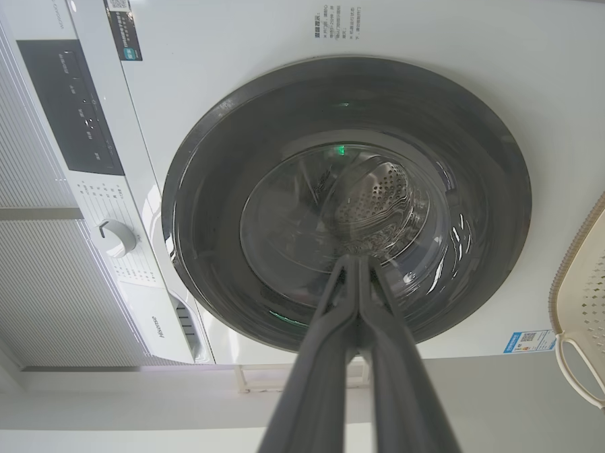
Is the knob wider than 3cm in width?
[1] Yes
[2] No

1

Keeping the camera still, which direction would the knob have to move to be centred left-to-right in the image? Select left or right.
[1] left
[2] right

2

